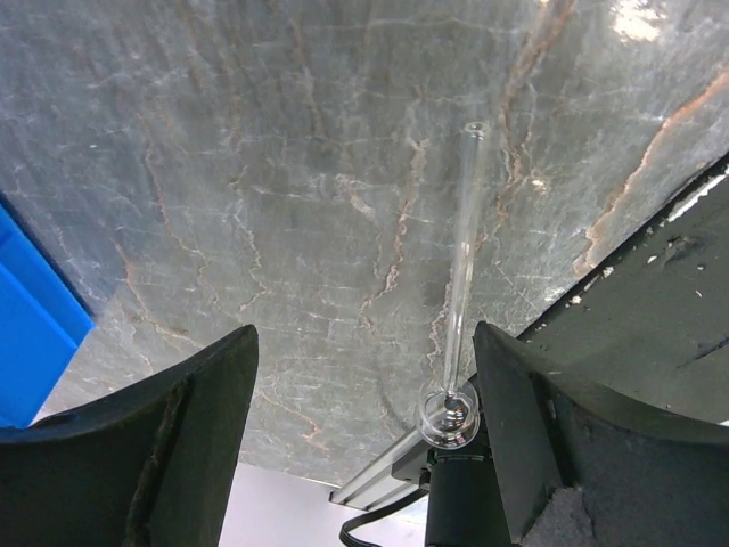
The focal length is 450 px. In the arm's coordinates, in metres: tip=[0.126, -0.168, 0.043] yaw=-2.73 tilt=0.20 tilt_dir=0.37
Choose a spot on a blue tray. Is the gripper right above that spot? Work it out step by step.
Blue tray: at (43, 324)
Going straight down, the gripper lands at: (384, 254)
Error right in the picture ≈ -0.168 m
Error up in the picture ≈ -0.058 m
Picture right, in the arm's axes = (cos(yaw), sin(yaw)) = (cos(-2.73), sin(-2.73)) = (-0.916, -0.400)
Picture up, in the arm's axes = (-sin(yaw), cos(yaw)) = (0.400, -0.916)
Move = error right × picture right + error up × picture up = -0.168 × (-0.916, -0.400) + (-0.058) × (0.400, -0.916) = (0.131, 0.120) m
Target = tip + move = (0.126, -0.168) + (0.131, 0.120) = (0.257, -0.048) m
Distance to move = √(0.131² + 0.120²) = 0.178 m
Lined up (within 0.02 m)? 0.178 ≥ 0.02, so no
